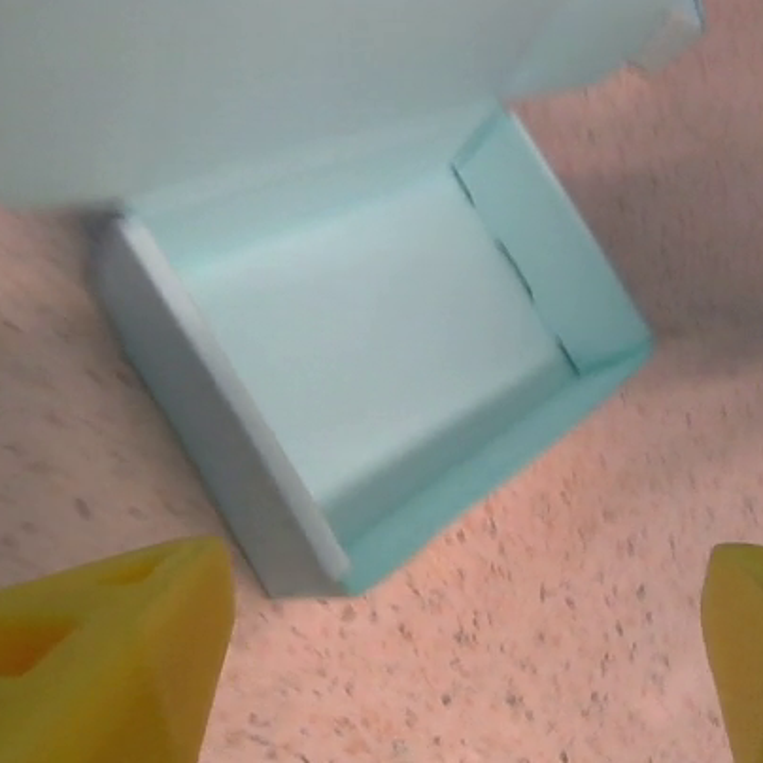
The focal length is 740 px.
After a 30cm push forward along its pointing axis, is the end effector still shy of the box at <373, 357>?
no
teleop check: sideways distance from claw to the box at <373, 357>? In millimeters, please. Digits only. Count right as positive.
-32
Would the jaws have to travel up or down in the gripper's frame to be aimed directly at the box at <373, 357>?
down
